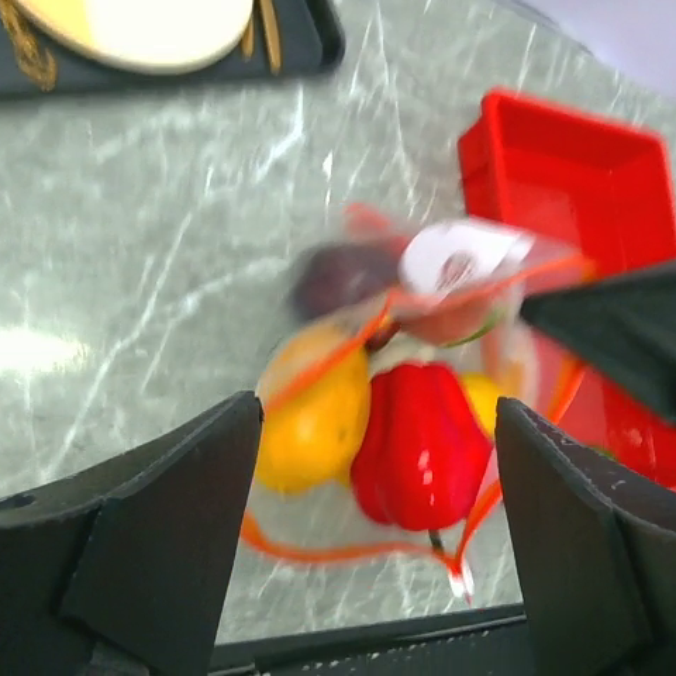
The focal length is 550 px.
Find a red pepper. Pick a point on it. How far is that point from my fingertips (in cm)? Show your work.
Where the fingertips would meet: at (377, 407), depth ≈ 14.9 cm
Red pepper: at (418, 468), depth ≈ 24.2 cm
Forward = object depth − fingertip depth = 24.2 − 14.9 = 9.3 cm
Right of the fingertips ≈ 1.5 cm
Down from the fingertips ≈ 3.8 cm
Total distance = √(forward² + right² + down²) = √(9.3² + 1.5² + 3.8²) = 10.2 cm
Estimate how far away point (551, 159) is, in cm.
68.1
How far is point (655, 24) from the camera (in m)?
0.722
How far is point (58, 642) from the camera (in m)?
0.067
